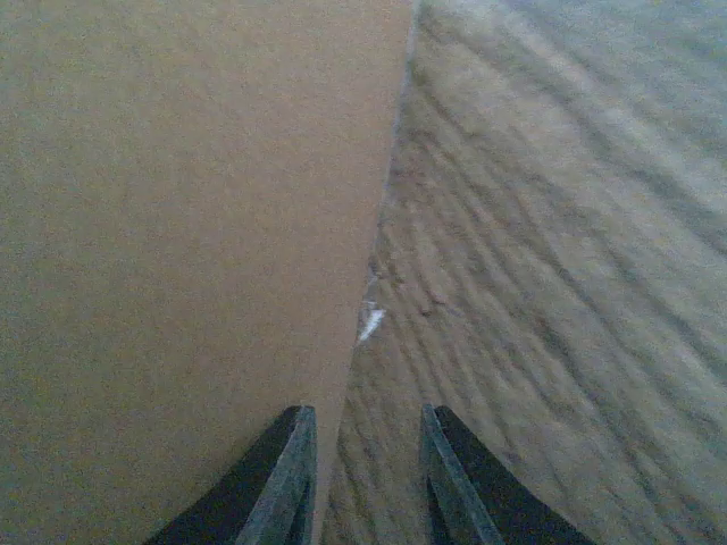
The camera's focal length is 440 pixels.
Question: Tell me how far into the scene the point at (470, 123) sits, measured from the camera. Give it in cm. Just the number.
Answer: 10.7

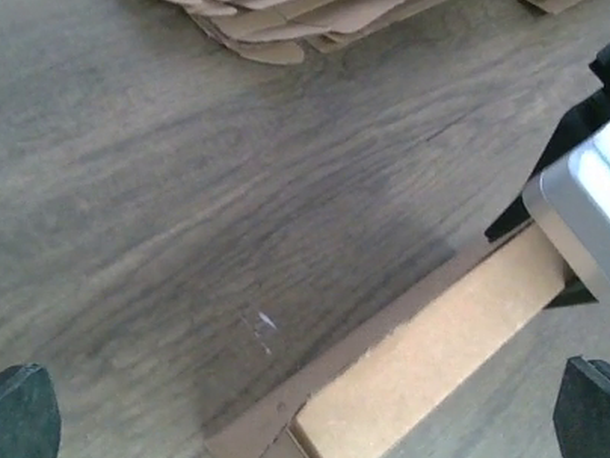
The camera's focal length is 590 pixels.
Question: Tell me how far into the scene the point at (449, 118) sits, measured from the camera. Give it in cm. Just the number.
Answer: 45.8

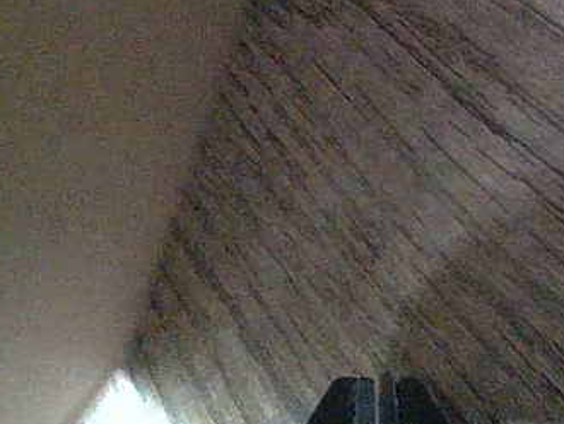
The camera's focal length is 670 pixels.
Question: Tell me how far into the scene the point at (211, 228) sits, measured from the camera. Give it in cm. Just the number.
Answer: 14.8

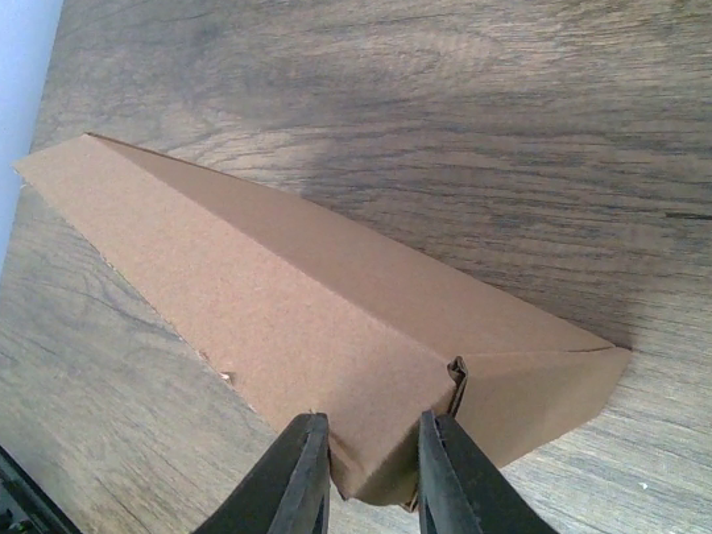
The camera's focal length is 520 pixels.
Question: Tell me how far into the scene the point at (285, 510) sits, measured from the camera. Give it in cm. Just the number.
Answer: 6.4

